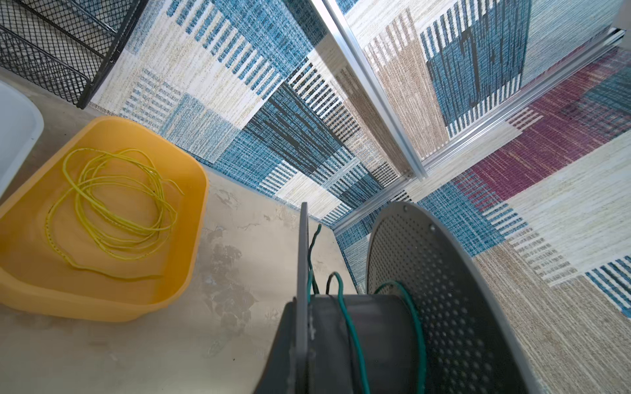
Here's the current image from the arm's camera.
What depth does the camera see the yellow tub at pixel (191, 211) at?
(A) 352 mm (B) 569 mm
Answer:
A
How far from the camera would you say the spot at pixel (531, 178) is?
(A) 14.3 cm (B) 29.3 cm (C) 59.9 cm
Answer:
C
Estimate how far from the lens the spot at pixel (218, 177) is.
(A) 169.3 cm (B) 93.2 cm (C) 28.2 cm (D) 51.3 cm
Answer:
D
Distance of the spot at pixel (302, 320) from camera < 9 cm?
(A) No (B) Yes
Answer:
B
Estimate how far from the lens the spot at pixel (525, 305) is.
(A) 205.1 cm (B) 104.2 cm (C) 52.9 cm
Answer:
C
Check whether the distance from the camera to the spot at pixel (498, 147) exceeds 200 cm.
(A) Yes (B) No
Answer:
B
